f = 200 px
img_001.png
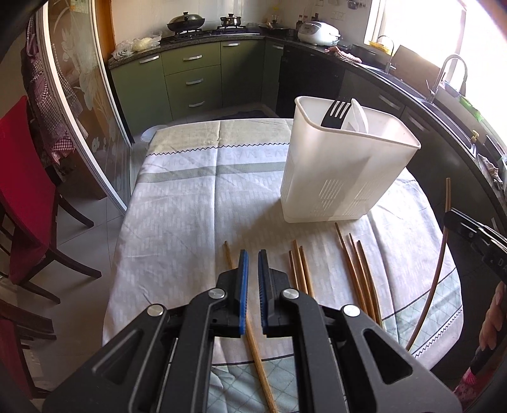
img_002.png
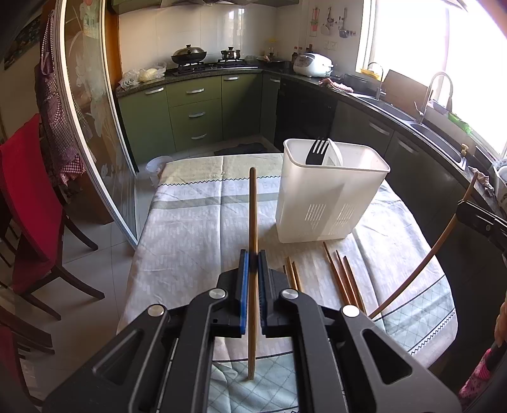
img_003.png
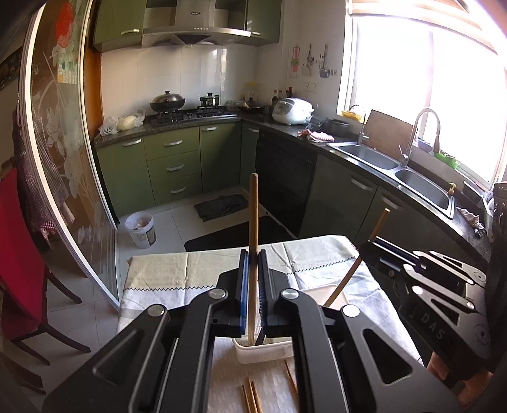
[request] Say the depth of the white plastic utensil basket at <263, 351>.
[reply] About 174 millimetres
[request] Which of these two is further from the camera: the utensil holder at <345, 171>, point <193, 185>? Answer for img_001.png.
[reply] Point <193, 185>
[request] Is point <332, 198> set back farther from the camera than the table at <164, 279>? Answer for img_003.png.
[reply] Yes
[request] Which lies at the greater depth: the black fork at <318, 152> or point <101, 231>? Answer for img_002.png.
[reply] Point <101, 231>
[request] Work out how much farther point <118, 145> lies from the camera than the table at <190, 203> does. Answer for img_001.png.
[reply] About 753 millimetres
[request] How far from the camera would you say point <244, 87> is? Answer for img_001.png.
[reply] About 1547 millimetres
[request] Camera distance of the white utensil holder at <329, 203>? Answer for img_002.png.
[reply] About 244 millimetres
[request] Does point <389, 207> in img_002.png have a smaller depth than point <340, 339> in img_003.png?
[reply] No
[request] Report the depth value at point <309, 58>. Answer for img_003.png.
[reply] About 1336 millimetres
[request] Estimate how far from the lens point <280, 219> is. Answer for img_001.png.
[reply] About 271 millimetres
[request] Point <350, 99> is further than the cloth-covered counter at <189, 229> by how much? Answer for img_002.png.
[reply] About 519 millimetres
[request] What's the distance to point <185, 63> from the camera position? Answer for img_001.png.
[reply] About 1123 millimetres
